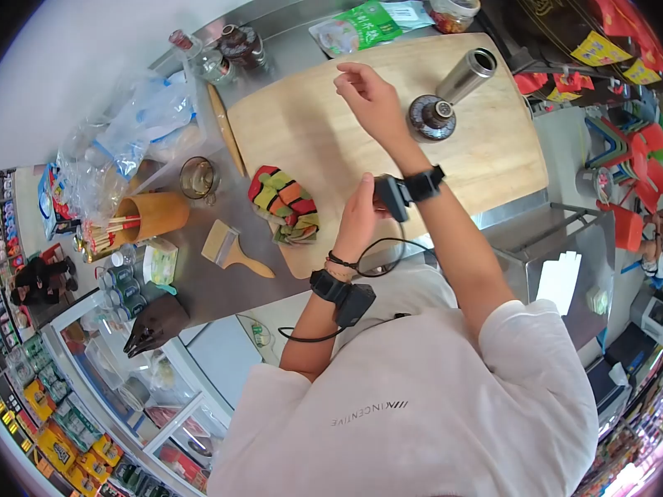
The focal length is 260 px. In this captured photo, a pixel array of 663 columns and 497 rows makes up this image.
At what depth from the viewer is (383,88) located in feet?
0.906

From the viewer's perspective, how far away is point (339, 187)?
580 mm

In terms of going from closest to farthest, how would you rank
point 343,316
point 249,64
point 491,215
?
point 343,316, point 249,64, point 491,215

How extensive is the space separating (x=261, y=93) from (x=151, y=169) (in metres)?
0.418

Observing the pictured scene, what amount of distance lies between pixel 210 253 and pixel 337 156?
440 mm

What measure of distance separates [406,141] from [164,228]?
0.672m

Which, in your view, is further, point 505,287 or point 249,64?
point 249,64

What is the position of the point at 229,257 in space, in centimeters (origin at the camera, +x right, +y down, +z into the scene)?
(-27.8, 2.5, 65.9)

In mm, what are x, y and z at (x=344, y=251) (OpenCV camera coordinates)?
(18, 4, 351)

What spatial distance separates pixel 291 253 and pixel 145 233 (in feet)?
1.552

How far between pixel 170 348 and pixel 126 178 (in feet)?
2.820

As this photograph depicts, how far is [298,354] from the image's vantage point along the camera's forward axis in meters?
0.384

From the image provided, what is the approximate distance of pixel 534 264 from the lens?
0.917m

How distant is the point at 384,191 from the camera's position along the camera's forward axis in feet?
1.119

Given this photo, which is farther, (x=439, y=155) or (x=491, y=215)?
(x=491, y=215)

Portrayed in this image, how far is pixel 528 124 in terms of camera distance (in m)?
0.523

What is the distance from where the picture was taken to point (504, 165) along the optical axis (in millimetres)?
553

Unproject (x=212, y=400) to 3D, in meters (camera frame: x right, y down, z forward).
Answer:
(-0.596, 0.748, 0.996)

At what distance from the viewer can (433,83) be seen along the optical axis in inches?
20.00

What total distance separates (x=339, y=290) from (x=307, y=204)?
0.875ft

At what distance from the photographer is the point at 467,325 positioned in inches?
12.15

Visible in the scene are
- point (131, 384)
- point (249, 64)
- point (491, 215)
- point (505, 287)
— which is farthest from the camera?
point (131, 384)
